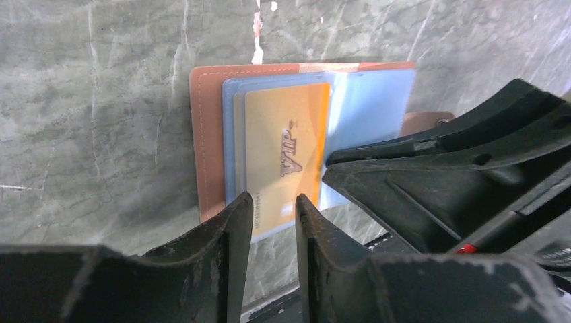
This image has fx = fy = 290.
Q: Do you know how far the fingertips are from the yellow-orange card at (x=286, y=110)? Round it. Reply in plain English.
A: The straight-line distance between the gripper tips and the yellow-orange card at (x=286, y=110) is 2 inches.
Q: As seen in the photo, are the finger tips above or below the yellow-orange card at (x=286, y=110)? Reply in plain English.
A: In the photo, the finger tips are below the yellow-orange card at (x=286, y=110).
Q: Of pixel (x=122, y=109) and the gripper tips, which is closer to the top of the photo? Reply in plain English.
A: Pixel (x=122, y=109) is closer to the top edge than the gripper tips.
